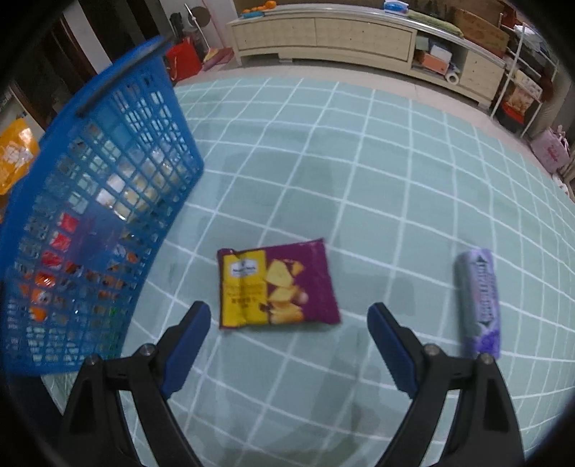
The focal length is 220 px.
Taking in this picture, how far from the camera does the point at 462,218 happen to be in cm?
13.7

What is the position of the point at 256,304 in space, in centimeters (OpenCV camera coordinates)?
(-2.0, 3.7, 12.9)

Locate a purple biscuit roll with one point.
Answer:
[478, 298]

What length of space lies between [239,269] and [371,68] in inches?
57.42

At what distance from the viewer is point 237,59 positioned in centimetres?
110.0

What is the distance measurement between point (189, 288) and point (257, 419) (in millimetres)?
103

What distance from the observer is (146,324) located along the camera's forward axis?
0.456ft

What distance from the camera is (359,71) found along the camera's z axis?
3.095ft

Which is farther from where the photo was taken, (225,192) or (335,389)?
(225,192)

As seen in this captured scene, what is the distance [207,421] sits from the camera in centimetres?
10.8

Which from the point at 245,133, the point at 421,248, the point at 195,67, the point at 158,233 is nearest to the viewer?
the point at 421,248

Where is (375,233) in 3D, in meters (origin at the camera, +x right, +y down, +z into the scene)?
(0.060, -0.007, 0.143)

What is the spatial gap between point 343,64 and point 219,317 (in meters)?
1.494

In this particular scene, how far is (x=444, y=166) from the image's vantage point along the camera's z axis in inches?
6.14

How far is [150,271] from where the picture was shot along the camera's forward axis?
0.510 ft

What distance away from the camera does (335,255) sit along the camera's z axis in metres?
0.142

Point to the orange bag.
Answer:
(14, 155)

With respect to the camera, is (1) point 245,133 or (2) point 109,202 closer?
(2) point 109,202

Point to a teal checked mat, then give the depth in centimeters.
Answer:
(359, 180), 16.0 centimeters

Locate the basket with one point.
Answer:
(119, 104)

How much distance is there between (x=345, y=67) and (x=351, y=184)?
132.9 centimetres
